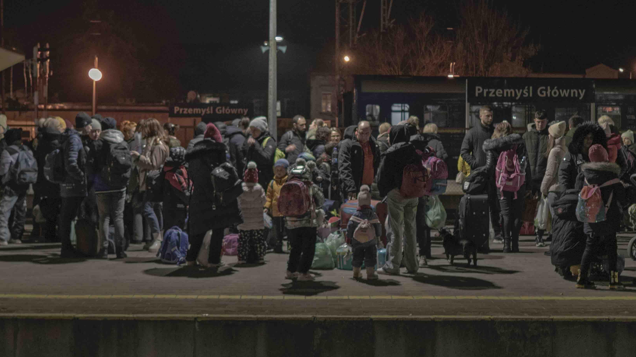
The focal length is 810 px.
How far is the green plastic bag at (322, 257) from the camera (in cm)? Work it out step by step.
Edges: (319, 240), (319, 269)
Real size ≈ 35.4 cm
Apparent size = 269 - 240 = 29 px
Depth = focal length × real size / apparent size = 810 × 35.4 / 29 = 988.8 cm
